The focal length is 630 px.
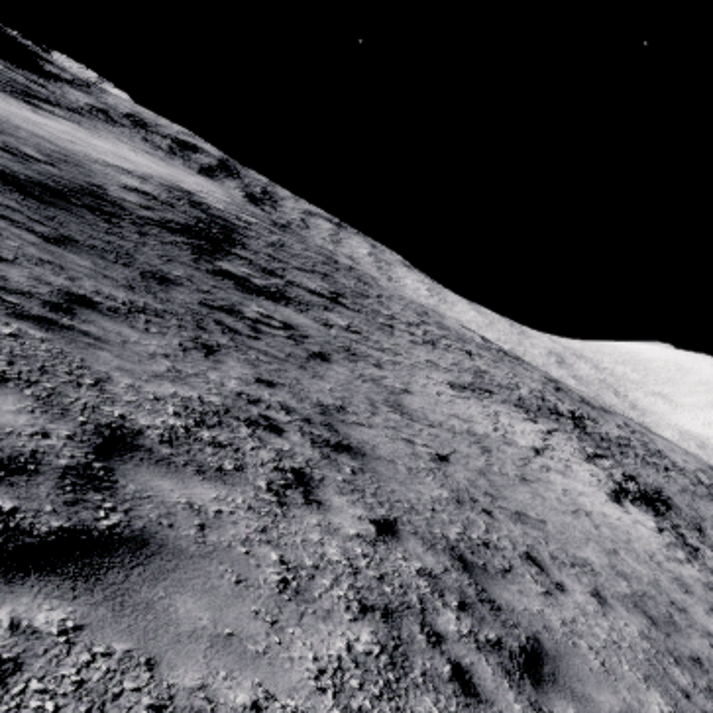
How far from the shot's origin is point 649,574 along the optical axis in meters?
12.1

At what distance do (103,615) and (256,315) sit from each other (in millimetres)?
12848

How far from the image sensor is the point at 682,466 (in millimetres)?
37408

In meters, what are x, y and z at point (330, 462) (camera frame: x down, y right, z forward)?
(1.35, -0.33, 7.68)

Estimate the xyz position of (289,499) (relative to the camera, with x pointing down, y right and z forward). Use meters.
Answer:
(1.34, -0.62, 5.63)

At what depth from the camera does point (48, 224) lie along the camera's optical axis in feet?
38.9

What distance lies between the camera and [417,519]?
24.5 feet

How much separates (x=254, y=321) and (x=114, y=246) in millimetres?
3348

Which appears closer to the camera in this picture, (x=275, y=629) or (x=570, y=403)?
(x=275, y=629)

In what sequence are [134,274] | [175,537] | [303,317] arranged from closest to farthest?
[175,537]
[134,274]
[303,317]

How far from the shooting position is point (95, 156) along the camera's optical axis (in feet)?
80.5

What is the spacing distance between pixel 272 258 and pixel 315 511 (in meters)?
20.4

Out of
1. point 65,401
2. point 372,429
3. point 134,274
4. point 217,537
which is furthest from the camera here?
point 134,274

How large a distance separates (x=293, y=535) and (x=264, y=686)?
2010mm

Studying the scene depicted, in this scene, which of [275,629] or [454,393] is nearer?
[275,629]

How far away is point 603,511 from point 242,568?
1456 cm

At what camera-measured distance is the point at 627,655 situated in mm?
6975

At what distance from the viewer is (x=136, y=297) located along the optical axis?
1062 cm

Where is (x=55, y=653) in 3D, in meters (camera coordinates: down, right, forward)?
(1.21, -1.23, 2.36)

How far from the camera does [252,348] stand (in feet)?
39.2

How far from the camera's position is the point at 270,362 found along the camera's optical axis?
1163cm

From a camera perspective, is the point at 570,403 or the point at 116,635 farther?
the point at 570,403

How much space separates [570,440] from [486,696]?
2305 centimetres
